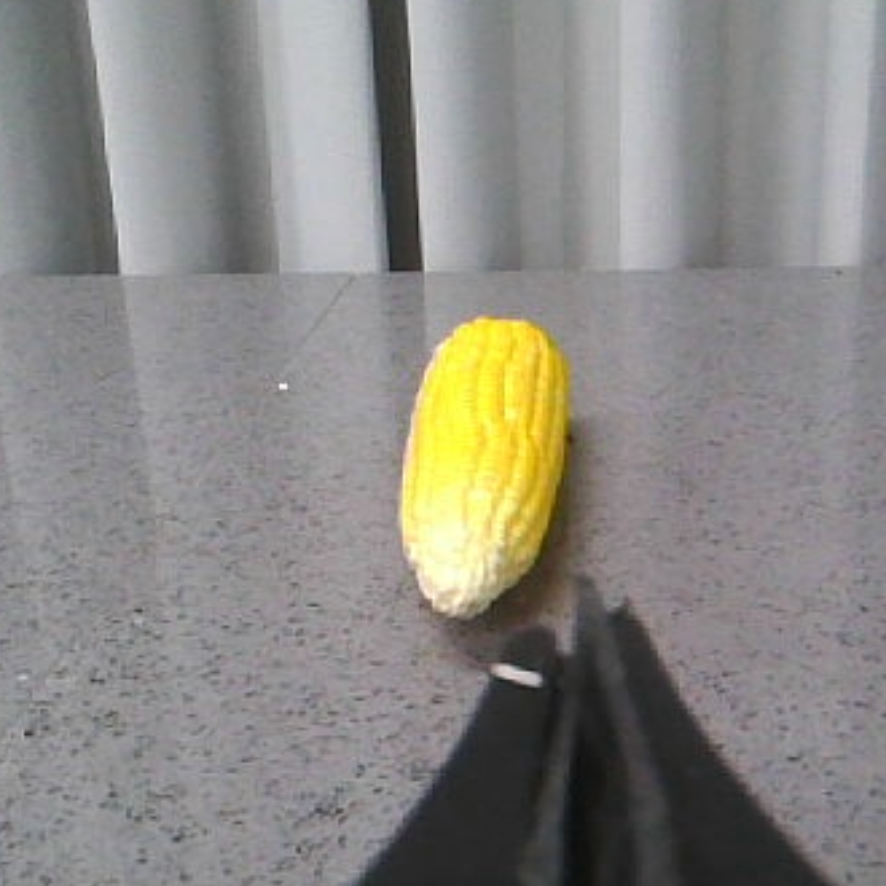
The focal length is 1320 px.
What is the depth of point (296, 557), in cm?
40.6
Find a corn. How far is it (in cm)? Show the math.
Pixel: (484, 460)
Edges: (407, 460), (559, 475)
Size in the image = √((559 − 407)² + (475 − 460)²) = 153 px
Physical size ≈ 4.5 cm
Depth = focal length × physical size / size in the image = 1320 × 4.5 / 153 = 38.8 cm
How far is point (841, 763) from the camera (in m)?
0.30
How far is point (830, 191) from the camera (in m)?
0.73
